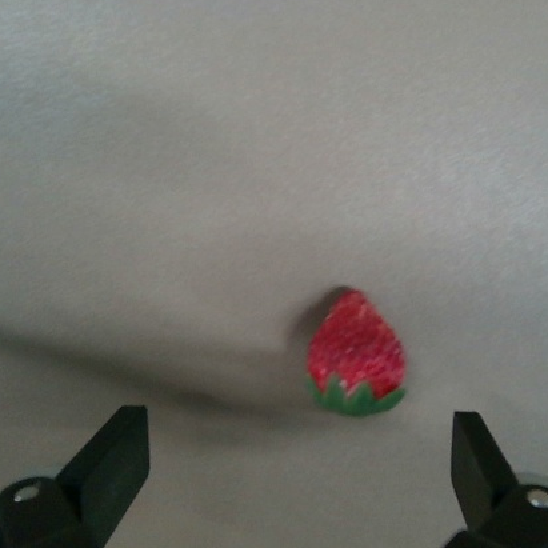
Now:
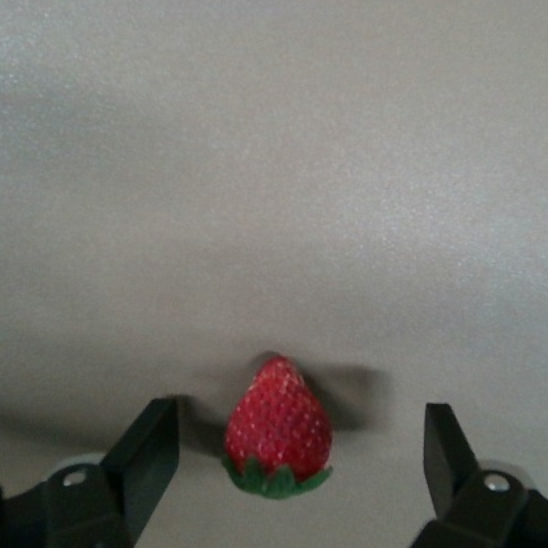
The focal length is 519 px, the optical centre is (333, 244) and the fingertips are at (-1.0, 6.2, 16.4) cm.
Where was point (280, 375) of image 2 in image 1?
[356, 305]
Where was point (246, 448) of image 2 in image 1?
[327, 367]
